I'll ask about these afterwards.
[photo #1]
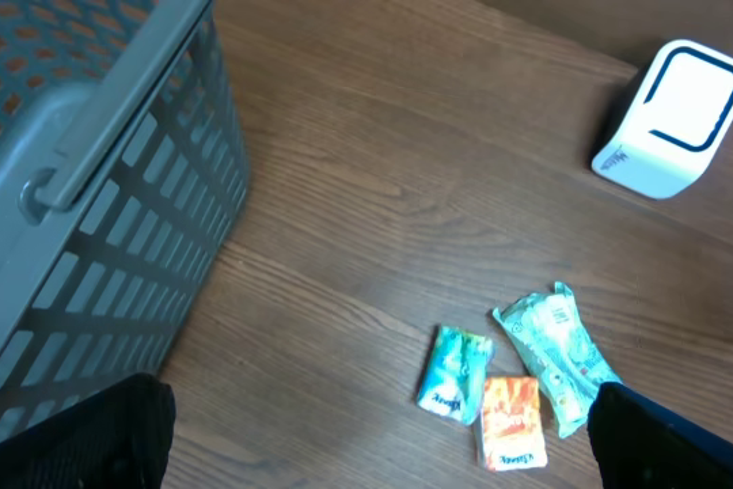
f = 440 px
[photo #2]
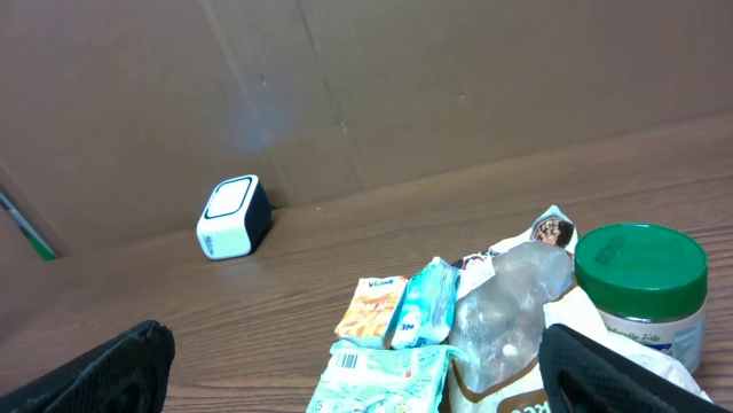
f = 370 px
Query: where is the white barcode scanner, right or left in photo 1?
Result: right
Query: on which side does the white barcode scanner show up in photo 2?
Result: left
